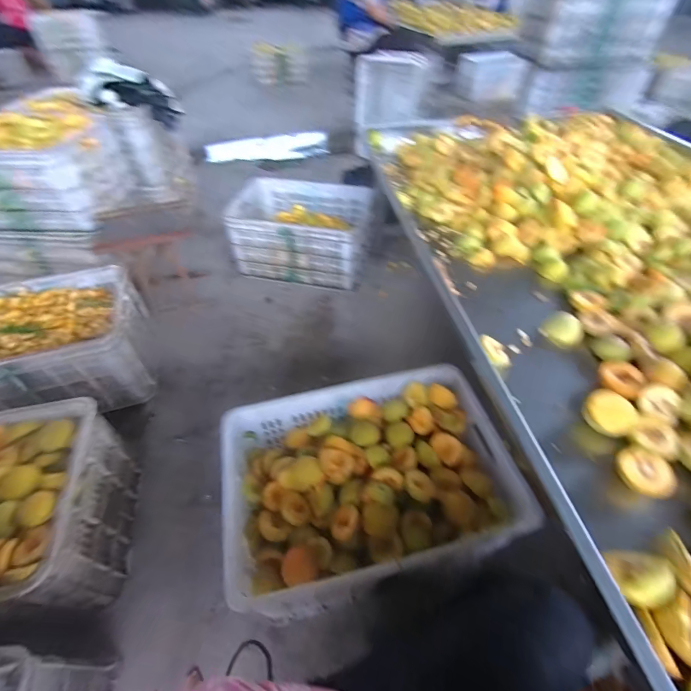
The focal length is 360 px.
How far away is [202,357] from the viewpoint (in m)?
1.173

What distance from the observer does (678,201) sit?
0.894 metres

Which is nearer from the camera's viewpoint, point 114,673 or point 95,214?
point 114,673

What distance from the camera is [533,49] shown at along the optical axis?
1534 mm

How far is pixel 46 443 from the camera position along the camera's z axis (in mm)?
726

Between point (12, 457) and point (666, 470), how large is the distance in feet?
3.639

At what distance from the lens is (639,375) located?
0.574 meters

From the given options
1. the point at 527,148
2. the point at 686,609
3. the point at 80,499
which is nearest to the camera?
the point at 686,609

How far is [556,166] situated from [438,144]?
1.306 ft

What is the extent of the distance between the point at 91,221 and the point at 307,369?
914 mm

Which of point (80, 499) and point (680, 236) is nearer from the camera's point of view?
point (80, 499)

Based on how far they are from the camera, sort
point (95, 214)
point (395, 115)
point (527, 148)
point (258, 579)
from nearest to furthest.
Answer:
point (258, 579), point (527, 148), point (95, 214), point (395, 115)

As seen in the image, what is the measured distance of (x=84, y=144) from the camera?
3.844 ft

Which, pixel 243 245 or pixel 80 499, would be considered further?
pixel 243 245

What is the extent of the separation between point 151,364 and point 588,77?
2056 mm

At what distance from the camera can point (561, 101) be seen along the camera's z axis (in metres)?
1.586

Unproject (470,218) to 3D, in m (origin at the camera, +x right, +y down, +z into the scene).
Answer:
(0.321, -0.327, 0.924)

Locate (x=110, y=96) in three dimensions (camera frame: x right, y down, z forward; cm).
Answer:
(-81.8, -87.0, 125.0)

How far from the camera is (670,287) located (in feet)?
2.423

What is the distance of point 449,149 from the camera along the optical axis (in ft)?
3.647

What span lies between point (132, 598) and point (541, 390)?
3.014ft

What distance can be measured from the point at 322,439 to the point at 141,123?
1343 mm

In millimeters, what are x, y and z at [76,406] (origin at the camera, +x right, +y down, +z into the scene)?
(-567, 130, 755)
